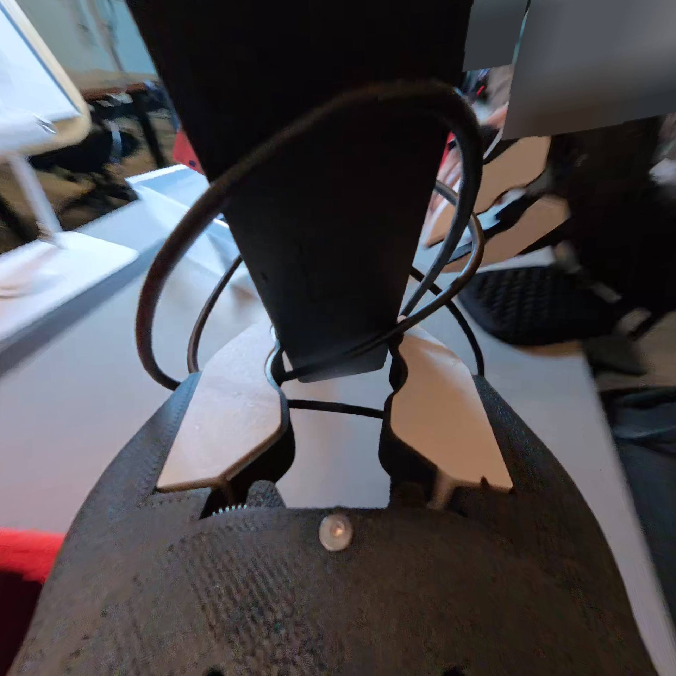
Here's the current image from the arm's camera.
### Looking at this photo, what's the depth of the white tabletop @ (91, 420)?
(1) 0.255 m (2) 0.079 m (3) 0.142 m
1

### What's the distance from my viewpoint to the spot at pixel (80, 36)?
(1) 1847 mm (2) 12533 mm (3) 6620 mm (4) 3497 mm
4

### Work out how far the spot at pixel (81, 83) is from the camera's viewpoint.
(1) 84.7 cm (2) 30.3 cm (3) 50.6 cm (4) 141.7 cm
4

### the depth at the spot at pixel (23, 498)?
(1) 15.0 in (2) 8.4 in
2

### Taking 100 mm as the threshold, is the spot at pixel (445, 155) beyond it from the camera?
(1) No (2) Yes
2

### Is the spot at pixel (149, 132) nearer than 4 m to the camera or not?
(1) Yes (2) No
1

